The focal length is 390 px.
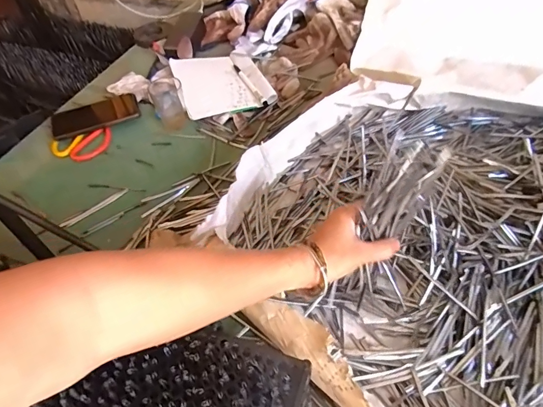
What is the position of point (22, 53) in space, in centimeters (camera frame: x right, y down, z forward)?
(-77.6, -46.9, 120.3)

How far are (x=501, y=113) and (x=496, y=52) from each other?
23.2cm

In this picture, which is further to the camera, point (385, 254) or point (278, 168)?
point (278, 168)

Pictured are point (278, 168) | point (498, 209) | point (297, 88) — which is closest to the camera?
point (498, 209)

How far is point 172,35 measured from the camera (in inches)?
34.54

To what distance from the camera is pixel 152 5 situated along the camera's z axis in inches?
47.20

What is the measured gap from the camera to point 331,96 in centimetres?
63.9

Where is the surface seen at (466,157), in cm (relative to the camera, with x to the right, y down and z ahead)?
(30.6, -7.1, 61.2)

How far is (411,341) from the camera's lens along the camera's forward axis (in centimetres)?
44.3

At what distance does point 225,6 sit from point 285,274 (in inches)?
33.56

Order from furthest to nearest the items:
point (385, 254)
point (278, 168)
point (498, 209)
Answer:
point (278, 168) → point (498, 209) → point (385, 254)

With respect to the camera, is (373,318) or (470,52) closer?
(373,318)

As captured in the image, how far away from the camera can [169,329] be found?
29.7 centimetres

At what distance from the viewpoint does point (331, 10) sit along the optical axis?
2.793 ft

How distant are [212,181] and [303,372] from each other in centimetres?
36.6

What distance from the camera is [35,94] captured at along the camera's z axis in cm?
119.4

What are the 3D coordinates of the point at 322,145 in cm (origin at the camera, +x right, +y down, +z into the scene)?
(8.7, -10.0, 66.7)

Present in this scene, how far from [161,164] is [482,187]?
1.696 ft

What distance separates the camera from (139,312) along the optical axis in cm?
26.3

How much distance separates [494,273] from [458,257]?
4.1 centimetres

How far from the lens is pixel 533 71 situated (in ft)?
2.347

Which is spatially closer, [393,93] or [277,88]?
[393,93]

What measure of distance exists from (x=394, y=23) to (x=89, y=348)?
89.6 cm
